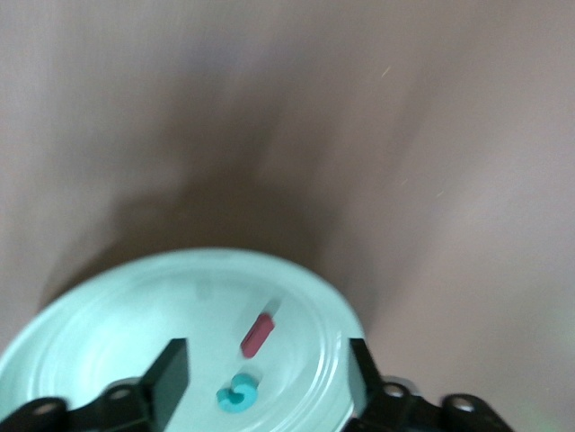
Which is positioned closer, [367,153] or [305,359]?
[367,153]

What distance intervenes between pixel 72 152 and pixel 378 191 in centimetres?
15.5

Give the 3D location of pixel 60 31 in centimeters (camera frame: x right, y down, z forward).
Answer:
(-8.9, -7.3, 13.3)

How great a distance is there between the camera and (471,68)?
0.189 meters

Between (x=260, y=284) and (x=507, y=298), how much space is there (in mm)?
207

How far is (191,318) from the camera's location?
192 millimetres

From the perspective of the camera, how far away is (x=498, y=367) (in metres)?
0.307

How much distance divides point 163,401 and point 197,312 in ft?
0.228

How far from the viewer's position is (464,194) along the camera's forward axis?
0.725 ft

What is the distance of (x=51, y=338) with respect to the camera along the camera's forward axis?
164 millimetres

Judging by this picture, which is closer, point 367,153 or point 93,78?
point 93,78

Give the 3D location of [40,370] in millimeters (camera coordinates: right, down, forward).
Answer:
(-124, 74, 171)

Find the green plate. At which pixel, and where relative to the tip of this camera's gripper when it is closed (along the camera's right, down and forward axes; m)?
(108, 306), offset (-0.081, -0.019, 0.009)

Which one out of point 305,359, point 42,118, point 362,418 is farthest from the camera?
point 305,359

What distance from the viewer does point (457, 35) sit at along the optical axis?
18.0 centimetres

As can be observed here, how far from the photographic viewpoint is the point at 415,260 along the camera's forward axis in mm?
230

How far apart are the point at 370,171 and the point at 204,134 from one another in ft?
0.302

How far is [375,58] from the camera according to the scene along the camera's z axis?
6.78 inches
